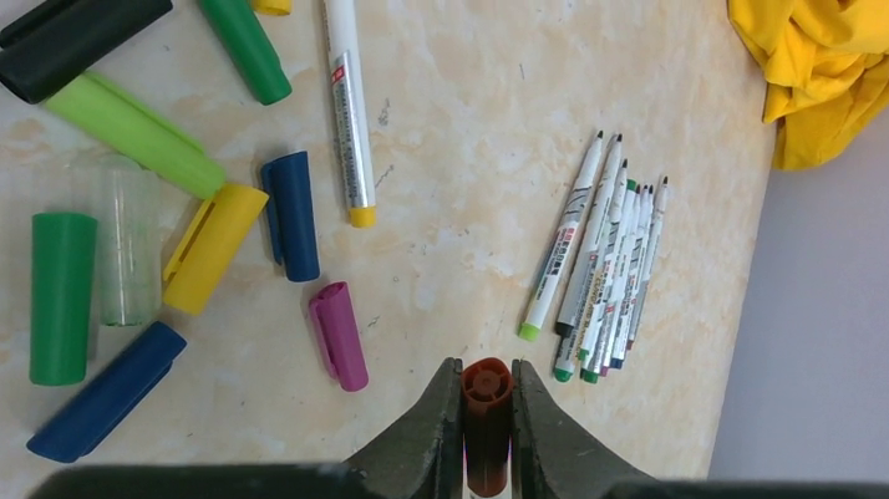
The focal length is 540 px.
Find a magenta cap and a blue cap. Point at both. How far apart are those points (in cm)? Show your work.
Magenta cap: at (333, 317), depth ~ 19.1 cm
Blue cap: at (84, 422), depth ~ 13.6 cm
Gap in the image plane ~ 5.5 cm
Depth gap = 19.1 - 13.6 = 5.5 cm
Total distance = sqrt(gap in the image plane**2 + depth gap**2) = sqrt(5.5**2 + 5.5**2) = 7.8 cm
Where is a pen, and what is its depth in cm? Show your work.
Pixel: (564, 243)
Edge pixels: (528, 339), (602, 139)
Size in the image = sqrt((602 - 528)**2 + (339 - 139)**2) = 213 px
Real size ~ 12.9 cm
Distance from the camera = focal length * real size / size in the image = 540 * 12.9 / 213 = 32.7 cm
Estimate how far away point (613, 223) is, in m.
0.347
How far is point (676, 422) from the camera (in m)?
0.548
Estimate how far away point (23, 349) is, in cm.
13.2
